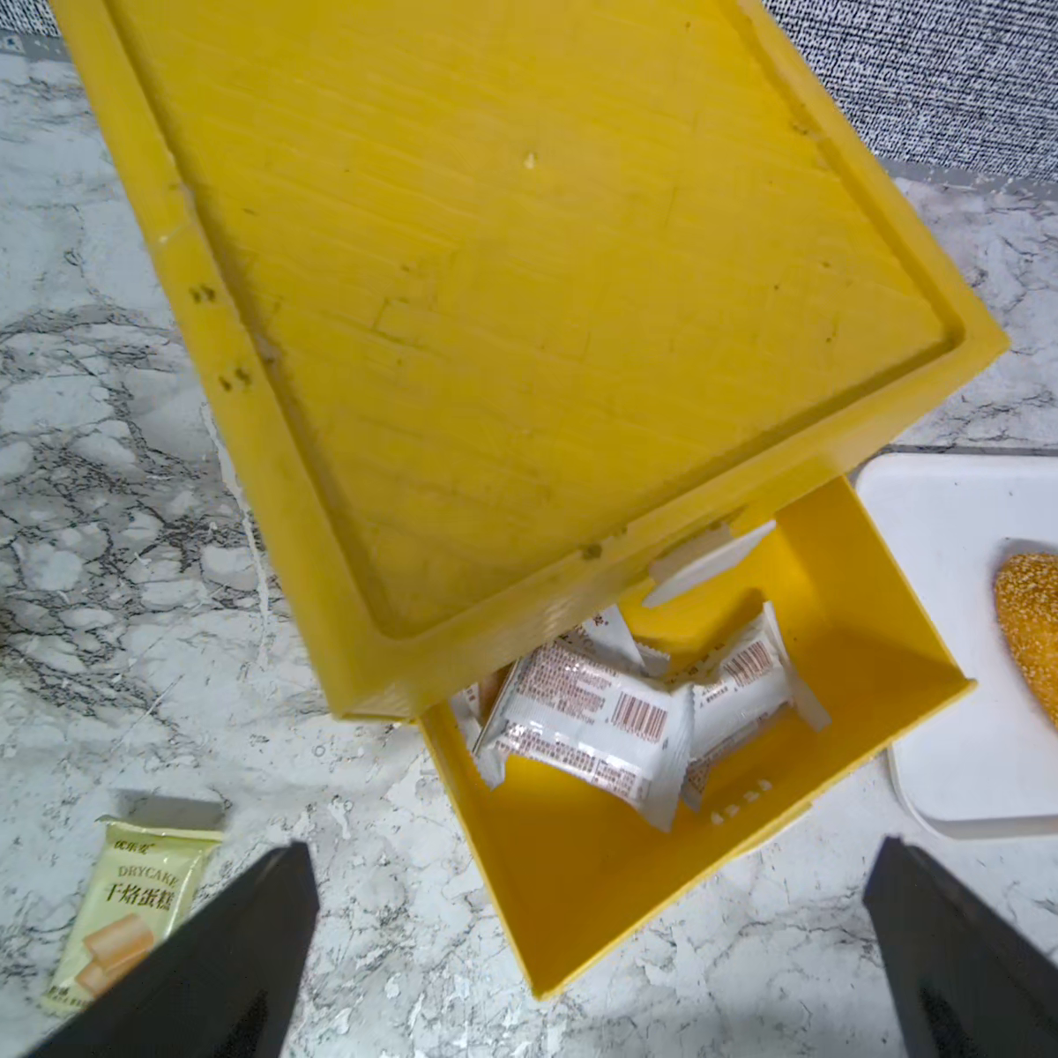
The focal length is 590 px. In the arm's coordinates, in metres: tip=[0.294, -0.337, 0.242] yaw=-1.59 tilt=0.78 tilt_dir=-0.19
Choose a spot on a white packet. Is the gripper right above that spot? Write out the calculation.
White packet: at (584, 718)
Going straight down, the gripper lands at: (524, 787)
Error right in the image ≈ 0.021 m
Error up in the image ≈ 0.024 m
Image right, in the arm's axes = (cos(yaw), sin(yaw)) = (cos(-1.59), sin(-1.59)) = (-0.019, -1.000)
Image up, in the arm's axes = (-sin(yaw), cos(yaw)) = (1.000, -0.019)
Move = error right × image right + error up × image up = 0.021 × (-0.019, -1.000) + 0.024 × (1.000, -0.019) = (0.024, -0.021) m
Goal = tip + move = (0.294, -0.337) + (0.024, -0.021) = (0.318, -0.358) m
Length of the move = √(0.024² + (-0.021)²) = 0.032 m
Lined up (within 0.02 m)? 0.032 ≥ 0.02, so no
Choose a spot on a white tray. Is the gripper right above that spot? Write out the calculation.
White tray: at (990, 777)
Going straight down, the gripper lands at: (524, 787)
Error right in the image ≈ 0.277 m
Error up in the image ≈ -0.006 m
Image right, in the arm's axes = (cos(yaw), sin(yaw)) = (cos(-1.59), sin(-1.59)) = (-0.019, -1.000)
Image up, in the arm's axes = (-sin(yaw), cos(yaw)) = (1.000, -0.019)
Move = error right × image right + error up × image up = 0.277 × (-0.019, -1.000) + (-0.006) × (1.000, -0.019) = (-0.011, -0.277) m
Goal = tip + move = (0.294, -0.337) + (-0.011, -0.277) = (0.283, -0.614) m
Length of the move = √((-0.011)² + (-0.277)²) = 0.277 m
Lined up (within 0.02 m)? 0.277 ≥ 0.02, so no
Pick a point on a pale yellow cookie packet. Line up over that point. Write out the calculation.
Pale yellow cookie packet: at (149, 865)
Going straight down, the gripper lands at: (524, 787)
Error right in the image ≈ -0.169 m
Error up in the image ≈ -0.034 m
Image right, in the arm's axes = (cos(yaw), sin(yaw)) = (cos(-1.59), sin(-1.59)) = (-0.019, -1.000)
Image up, in the arm's axes = (-sin(yaw), cos(yaw)) = (1.000, -0.019)
Move = error right × image right + error up × image up = -0.169 × (-0.019, -1.000) + (-0.034) × (1.000, -0.019) = (-0.031, 0.170) m
Goal = tip + move = (0.294, -0.337) + (-0.031, 0.170) = (0.263, -0.167) m
Length of the move = √((-0.031)² + 0.170²) = 0.173 m
Lined up before the move (within 0.02 m)? 0.173 ≥ 0.02, so no
